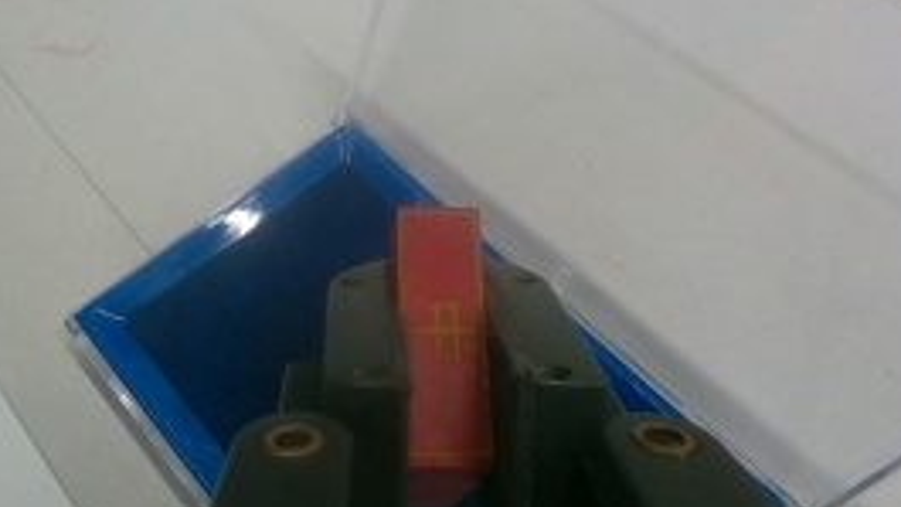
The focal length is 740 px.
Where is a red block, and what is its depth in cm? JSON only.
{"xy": [440, 233], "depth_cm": 9.7}
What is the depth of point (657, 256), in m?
0.185
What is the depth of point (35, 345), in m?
0.181
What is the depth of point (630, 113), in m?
0.206
